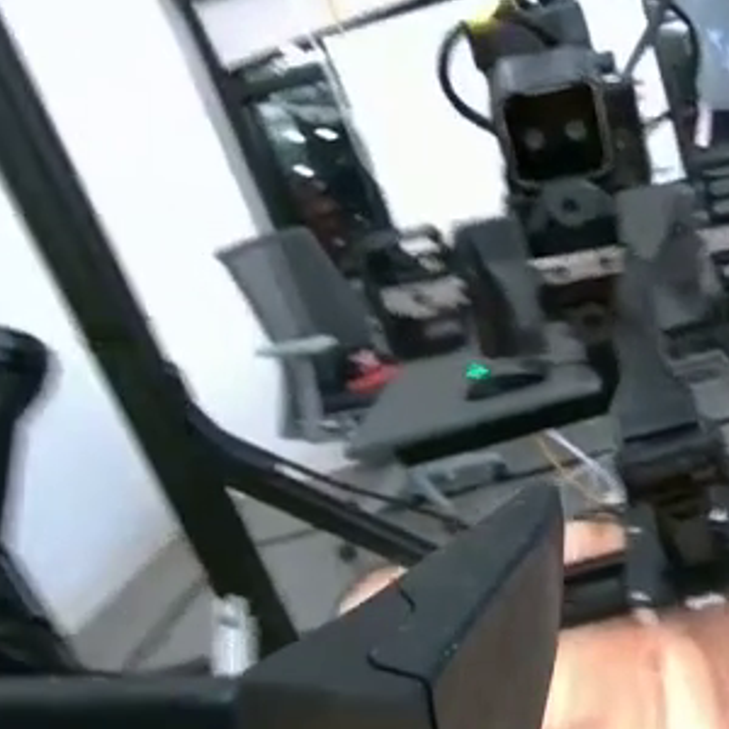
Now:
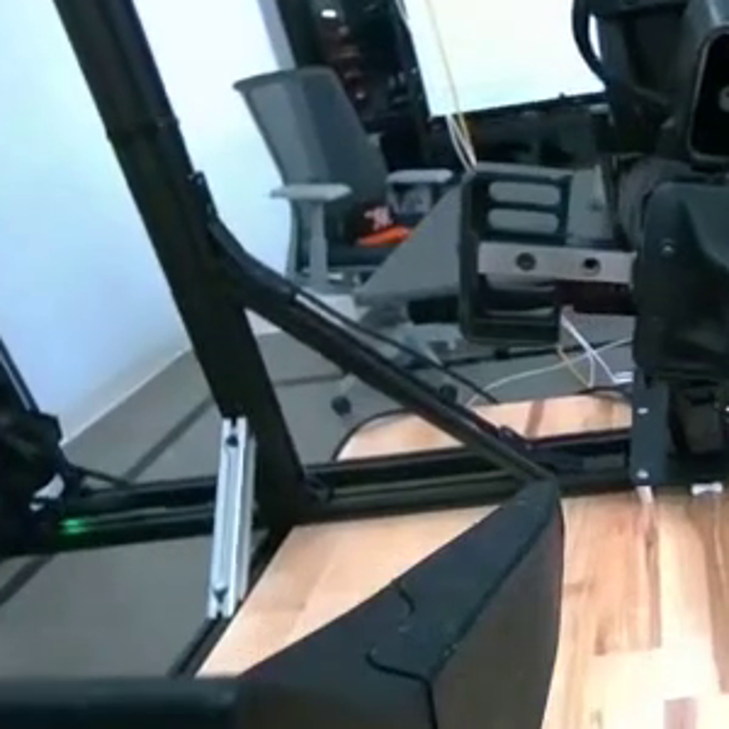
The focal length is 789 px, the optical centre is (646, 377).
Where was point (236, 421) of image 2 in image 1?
[230, 600]
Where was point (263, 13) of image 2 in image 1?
[239, 183]
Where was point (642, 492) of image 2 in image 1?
[640, 613]
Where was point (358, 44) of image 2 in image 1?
[334, 197]
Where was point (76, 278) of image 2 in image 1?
[74, 461]
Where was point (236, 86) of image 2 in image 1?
[217, 256]
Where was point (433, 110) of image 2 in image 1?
[406, 248]
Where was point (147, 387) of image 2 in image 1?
[151, 560]
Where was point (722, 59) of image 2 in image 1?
moved
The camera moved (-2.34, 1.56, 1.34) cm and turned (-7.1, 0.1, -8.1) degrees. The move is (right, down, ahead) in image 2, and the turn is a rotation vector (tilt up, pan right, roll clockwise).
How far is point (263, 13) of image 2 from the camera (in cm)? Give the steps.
Same point in image 1: (239, 183)
Lens distortion: small
Corrected for the turn = (239, 183) rotated by (7.1, -0.1, 8.1) degrees = (259, 16)
Shift in x = 259 − 263 = -4 px, too small to triangulate
Estimated depth ≈ 320.6 cm
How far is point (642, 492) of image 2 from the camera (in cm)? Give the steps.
Same point in image 1: (640, 613)
Lens distortion: small
Corrected for the turn = (640, 613) rotated by (7.1, -0.1, 8.1) degrees = (613, 507)
Shift in x = 613 − 642 = -29 px
Pixels from centre = 613 − 646 = -33 px
Depth = (focal length × move right − pixels from centre × move ahead) ÷ shift = (789 × (-2.34) − (-33) × 1.34) ÷ (-29) = (-1846.26 − (-44.22)) ÷ (-29) = -1802.04 ÷ (-29) = 62.1 cm
